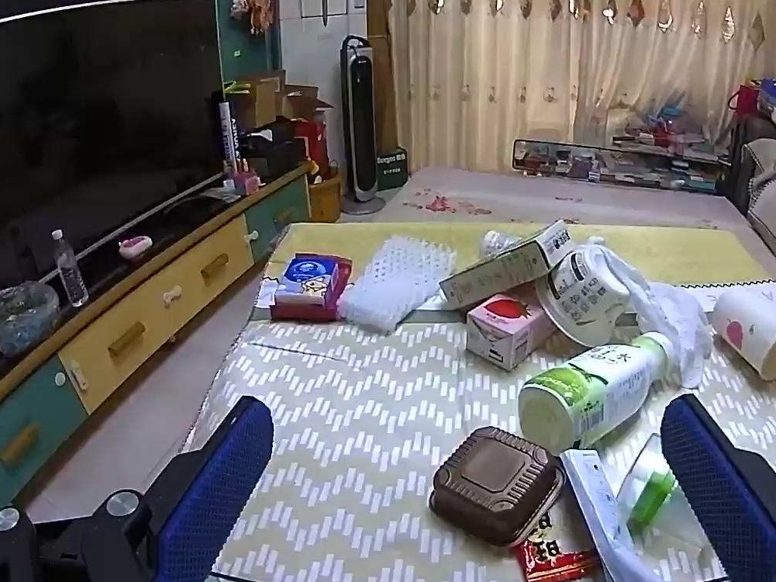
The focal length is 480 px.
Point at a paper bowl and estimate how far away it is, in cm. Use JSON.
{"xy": [585, 297], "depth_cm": 41.1}
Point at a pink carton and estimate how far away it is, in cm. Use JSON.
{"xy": [508, 330], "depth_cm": 39.9}
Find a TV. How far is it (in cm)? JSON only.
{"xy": [62, 134], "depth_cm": 113.1}
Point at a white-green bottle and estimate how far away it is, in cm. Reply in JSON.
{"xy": [593, 392], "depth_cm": 30.3}
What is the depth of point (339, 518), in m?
0.279
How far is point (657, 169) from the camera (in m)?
2.584
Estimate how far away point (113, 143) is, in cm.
137.6
